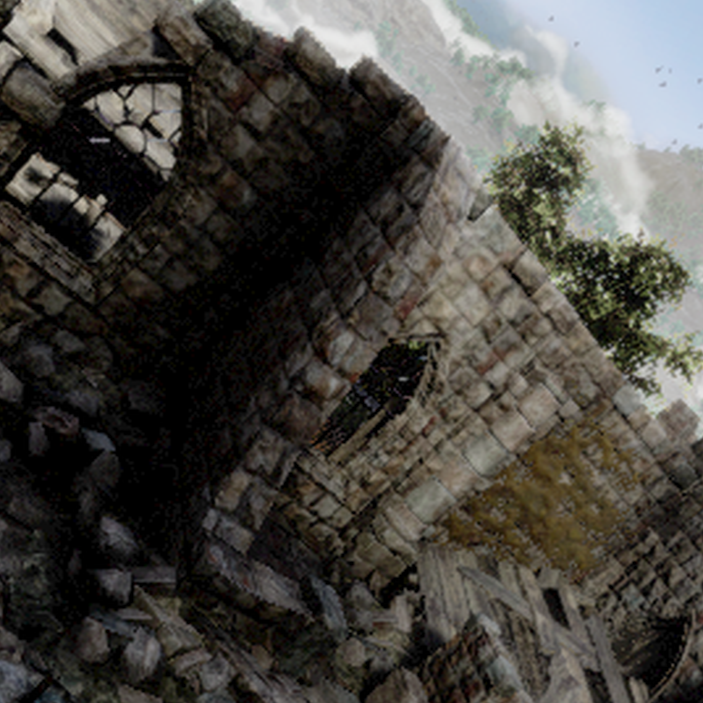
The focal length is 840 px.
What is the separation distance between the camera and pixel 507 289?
13901 mm

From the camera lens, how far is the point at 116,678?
7626 mm

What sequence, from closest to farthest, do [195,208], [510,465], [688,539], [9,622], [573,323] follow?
[9,622], [195,208], [573,323], [510,465], [688,539]

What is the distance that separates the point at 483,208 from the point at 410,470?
4617 mm

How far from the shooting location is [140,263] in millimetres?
12385

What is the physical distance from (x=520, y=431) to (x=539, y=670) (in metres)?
4.30

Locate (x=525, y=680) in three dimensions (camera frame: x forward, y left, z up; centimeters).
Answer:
(1375, -306, -573)

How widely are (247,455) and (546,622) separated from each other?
8.36m

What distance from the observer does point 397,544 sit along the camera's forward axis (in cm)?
1467

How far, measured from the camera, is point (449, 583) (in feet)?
49.1

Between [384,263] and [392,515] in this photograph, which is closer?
[384,263]

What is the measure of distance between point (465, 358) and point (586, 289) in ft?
30.3

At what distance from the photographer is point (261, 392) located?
412 inches

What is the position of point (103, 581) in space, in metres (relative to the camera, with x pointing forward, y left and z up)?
(8.08, 2.45, -2.28)

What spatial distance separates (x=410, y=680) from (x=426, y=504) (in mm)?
4230

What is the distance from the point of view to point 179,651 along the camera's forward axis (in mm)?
8136

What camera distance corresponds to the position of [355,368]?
1046 cm

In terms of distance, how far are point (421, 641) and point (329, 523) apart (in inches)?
118

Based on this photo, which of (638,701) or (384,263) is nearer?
(384,263)

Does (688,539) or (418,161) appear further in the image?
(688,539)

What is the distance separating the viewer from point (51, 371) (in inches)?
437

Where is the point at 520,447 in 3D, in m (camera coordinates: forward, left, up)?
(15.04, -3.07, -1.78)

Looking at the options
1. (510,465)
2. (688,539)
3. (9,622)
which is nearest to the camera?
(9,622)
